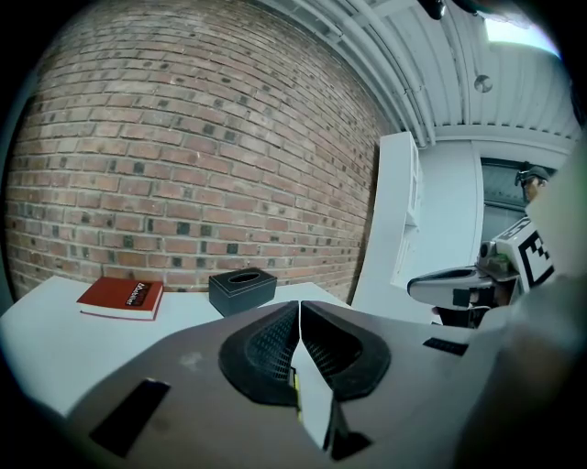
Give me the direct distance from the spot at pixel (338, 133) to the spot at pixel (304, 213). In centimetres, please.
approx 56.7 centimetres
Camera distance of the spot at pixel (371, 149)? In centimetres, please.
Close to 96.4 centimetres.
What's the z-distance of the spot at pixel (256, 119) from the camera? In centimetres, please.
I'd say 43.9 centimetres.
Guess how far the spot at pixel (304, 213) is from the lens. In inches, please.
26.2 inches.
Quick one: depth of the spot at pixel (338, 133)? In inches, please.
Roughly 28.1 inches from the viewpoint.
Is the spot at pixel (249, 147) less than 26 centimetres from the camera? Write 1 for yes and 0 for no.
0
